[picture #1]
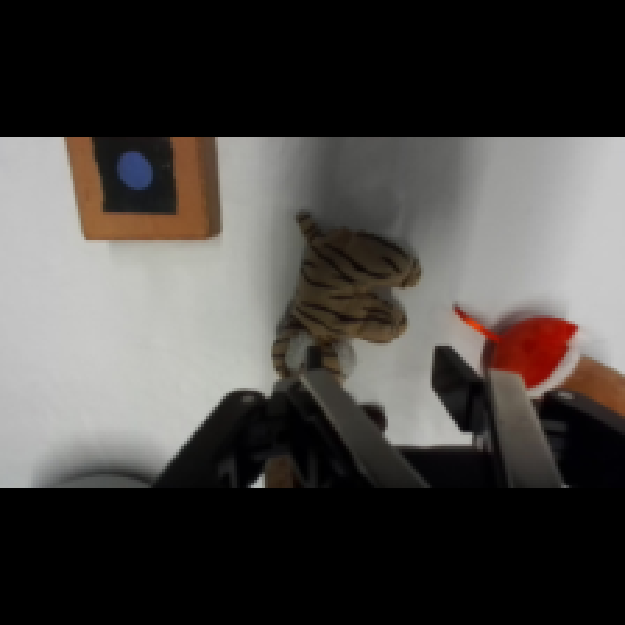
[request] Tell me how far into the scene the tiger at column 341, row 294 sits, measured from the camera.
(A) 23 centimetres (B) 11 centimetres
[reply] (A) 23 centimetres
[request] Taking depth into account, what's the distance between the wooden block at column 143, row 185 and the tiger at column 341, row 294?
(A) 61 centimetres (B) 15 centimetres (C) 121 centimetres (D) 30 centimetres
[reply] (B) 15 centimetres
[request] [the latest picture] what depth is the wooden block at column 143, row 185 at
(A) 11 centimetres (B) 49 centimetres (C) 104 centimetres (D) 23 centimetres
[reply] (D) 23 centimetres
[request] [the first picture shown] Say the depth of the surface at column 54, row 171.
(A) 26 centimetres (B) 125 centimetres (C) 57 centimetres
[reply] (A) 26 centimetres
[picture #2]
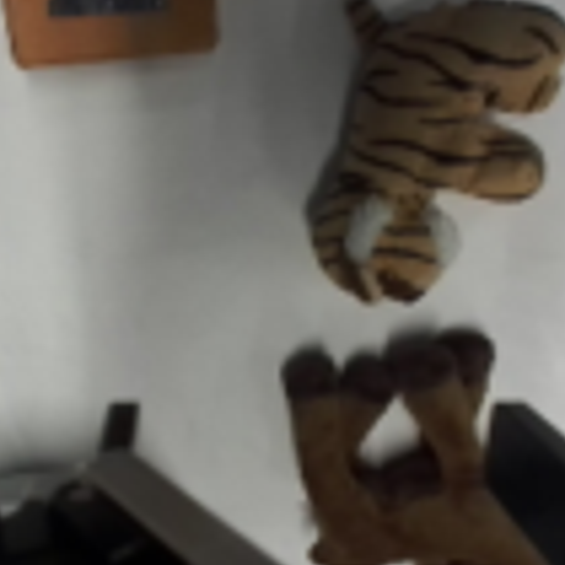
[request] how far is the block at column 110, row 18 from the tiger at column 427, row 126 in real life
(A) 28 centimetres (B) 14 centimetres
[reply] (B) 14 centimetres
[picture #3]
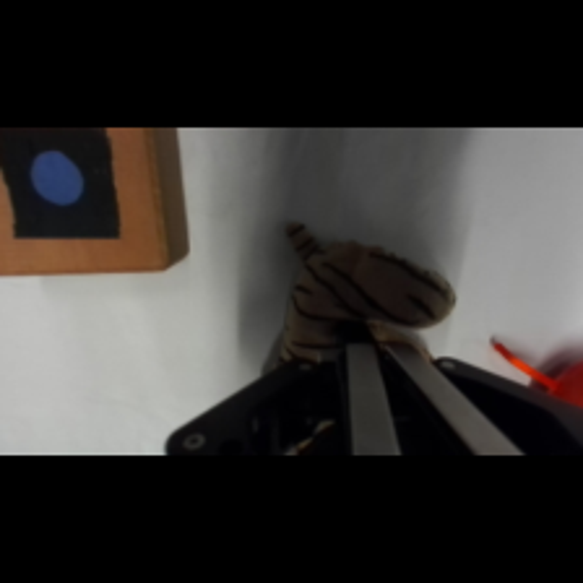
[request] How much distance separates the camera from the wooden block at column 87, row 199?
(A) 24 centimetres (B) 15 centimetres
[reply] (B) 15 centimetres
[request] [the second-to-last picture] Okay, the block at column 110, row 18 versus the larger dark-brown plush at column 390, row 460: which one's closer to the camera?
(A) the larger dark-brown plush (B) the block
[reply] (B) the block
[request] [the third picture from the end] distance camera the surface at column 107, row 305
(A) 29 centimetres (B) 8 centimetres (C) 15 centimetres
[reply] (A) 29 centimetres
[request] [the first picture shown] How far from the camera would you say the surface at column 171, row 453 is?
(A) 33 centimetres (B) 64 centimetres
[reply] (A) 33 centimetres
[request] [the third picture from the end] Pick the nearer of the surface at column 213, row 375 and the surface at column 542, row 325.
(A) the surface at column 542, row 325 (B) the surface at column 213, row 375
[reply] (A) the surface at column 542, row 325
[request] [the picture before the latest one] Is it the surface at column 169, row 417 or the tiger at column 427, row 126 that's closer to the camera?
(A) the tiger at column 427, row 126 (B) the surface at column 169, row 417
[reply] (A) the tiger at column 427, row 126
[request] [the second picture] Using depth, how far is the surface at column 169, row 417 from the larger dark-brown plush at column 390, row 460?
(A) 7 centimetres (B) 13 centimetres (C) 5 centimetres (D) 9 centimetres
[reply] (B) 13 centimetres
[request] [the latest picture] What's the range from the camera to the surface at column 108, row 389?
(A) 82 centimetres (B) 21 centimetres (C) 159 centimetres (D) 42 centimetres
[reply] (B) 21 centimetres
